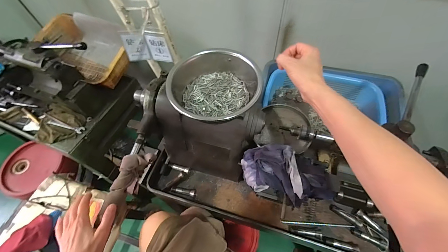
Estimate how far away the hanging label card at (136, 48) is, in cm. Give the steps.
Edge pixels: (118, 31), (151, 58)
Physical size ~ 12.1 cm
Size in the image = sqrt((151 - 118)**2 + (58 - 31)**2) = 43 px
Focal length ~ 210 px
Depth = focal length * physical size / size in the image = 210 * 12.1 / 43 = 59.1 cm
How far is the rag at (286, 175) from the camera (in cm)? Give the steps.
Edge pixels: (240, 160), (332, 195)
Physical size ~ 20.0 cm
Size in the image = sqrt((332 - 240)**2 + (195 - 160)**2) = 98 px
Depth = focal length * physical size / size in the image = 210 * 20.0 / 98 = 42.9 cm
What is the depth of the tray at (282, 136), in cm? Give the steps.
Edge pixels: (254, 141), (310, 141)
Physical size ~ 14.3 cm
Size in the image = 310 - 254 = 56 px
Depth = focal length * physical size / size in the image = 210 * 14.3 / 56 = 53.6 cm
